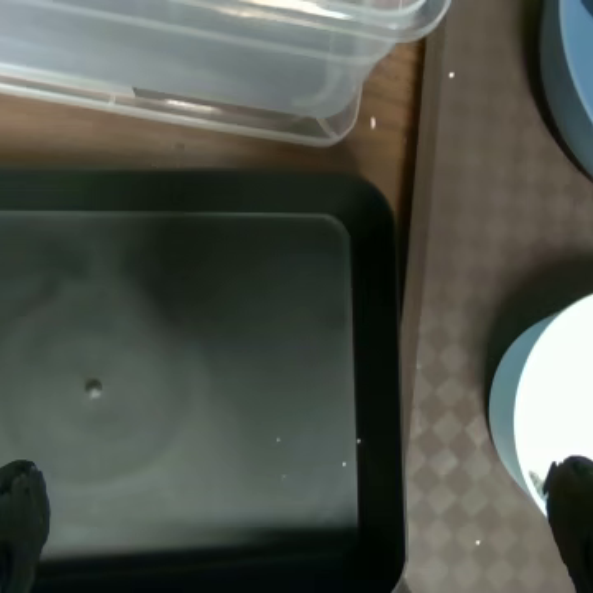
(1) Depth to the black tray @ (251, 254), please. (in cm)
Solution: 26.1 centimeters
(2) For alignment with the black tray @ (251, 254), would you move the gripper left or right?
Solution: left
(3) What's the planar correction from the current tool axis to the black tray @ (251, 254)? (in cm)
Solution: left by 2.1 centimeters, then down by 2.4 centimeters
